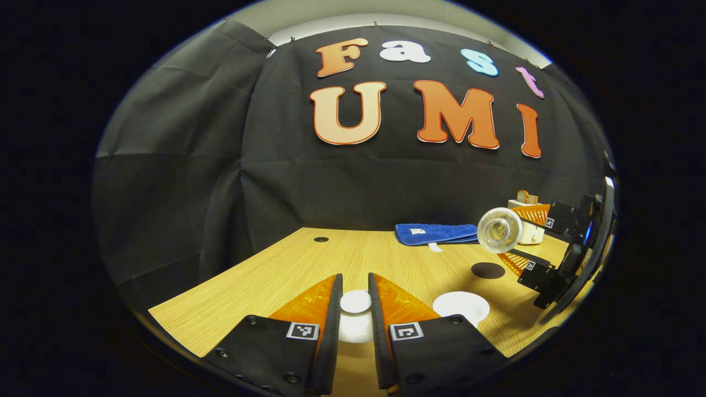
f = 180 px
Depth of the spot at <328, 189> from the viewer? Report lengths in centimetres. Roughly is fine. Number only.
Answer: 74
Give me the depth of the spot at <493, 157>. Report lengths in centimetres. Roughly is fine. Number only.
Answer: 54
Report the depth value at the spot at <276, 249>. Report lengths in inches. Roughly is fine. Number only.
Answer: 20
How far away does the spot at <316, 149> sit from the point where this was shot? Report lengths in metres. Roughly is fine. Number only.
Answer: 0.70
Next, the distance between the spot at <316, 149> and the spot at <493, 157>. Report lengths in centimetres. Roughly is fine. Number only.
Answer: 76
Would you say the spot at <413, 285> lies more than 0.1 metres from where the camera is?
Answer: yep
